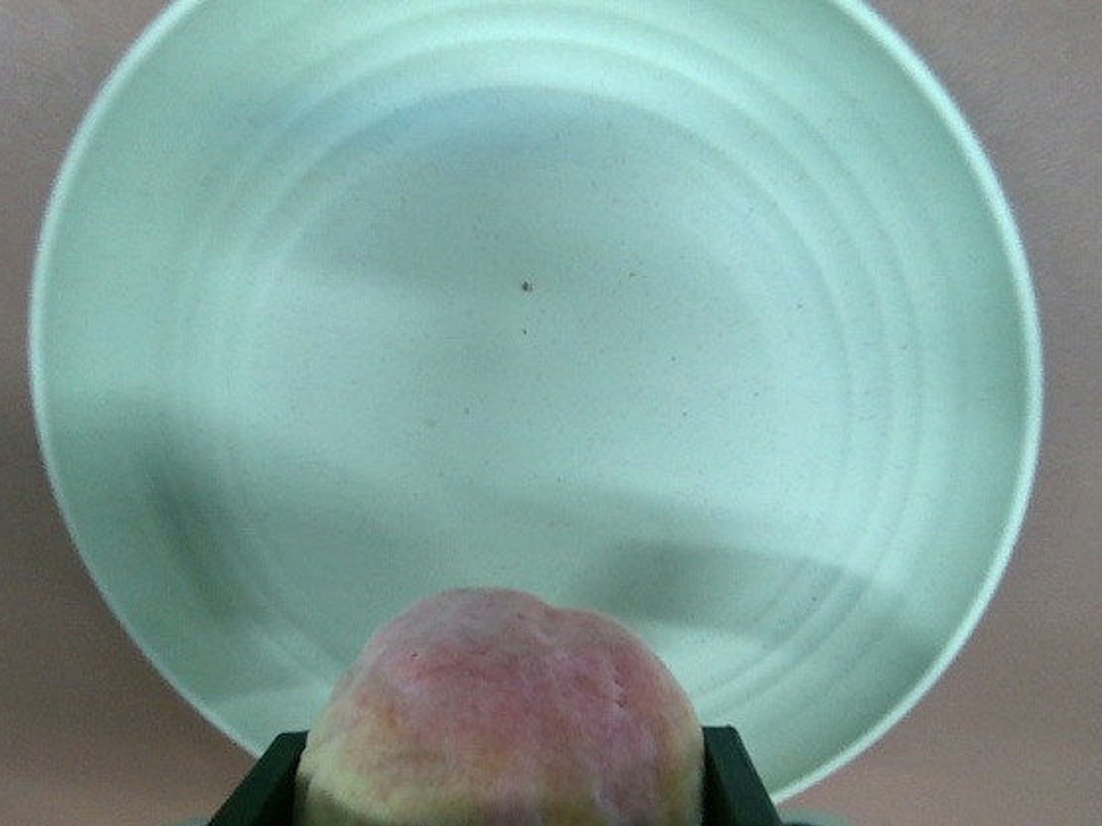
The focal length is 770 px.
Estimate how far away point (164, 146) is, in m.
0.165
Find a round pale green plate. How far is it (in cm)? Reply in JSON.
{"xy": [618, 306], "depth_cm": 17.7}
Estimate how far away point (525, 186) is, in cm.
16.9
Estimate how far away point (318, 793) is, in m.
0.122
